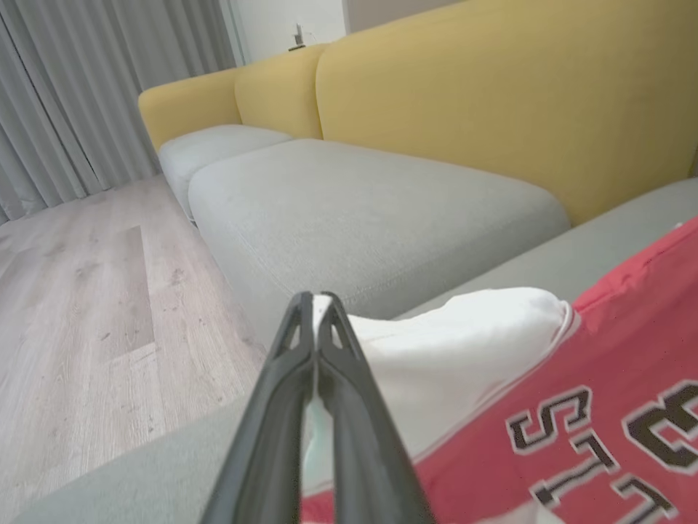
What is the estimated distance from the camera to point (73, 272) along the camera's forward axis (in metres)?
1.50

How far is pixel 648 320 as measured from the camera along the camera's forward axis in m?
0.26

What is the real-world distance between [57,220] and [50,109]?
35.91 inches

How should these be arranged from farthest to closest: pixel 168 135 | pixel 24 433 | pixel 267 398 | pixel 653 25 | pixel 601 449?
pixel 168 135
pixel 24 433
pixel 653 25
pixel 601 449
pixel 267 398

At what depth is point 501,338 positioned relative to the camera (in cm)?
14.4

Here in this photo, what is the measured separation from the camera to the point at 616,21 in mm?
578

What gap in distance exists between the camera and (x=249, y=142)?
156.1 centimetres

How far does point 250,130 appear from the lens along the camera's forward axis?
1.88 meters

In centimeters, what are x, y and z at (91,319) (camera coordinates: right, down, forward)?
(-89.9, 19.8, 114.0)

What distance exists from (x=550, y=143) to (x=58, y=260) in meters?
2.10

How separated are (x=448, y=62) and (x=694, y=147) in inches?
20.38

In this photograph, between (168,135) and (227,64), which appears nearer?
(168,135)

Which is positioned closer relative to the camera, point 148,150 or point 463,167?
point 463,167

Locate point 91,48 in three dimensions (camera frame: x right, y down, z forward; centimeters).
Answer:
(-194.7, -162.8, 250.8)

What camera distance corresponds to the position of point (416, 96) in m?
0.97

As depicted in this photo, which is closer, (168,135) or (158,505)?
(158,505)

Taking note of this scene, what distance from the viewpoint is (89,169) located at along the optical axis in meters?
2.75

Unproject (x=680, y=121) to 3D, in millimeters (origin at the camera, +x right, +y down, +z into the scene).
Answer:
(582, -246, 659)

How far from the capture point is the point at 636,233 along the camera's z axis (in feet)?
1.50

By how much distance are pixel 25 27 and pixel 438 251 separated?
3.38 m

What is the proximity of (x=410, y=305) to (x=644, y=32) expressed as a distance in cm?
54.7

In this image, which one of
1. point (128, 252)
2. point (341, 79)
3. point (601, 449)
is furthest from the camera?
point (128, 252)

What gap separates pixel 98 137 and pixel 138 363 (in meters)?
2.67
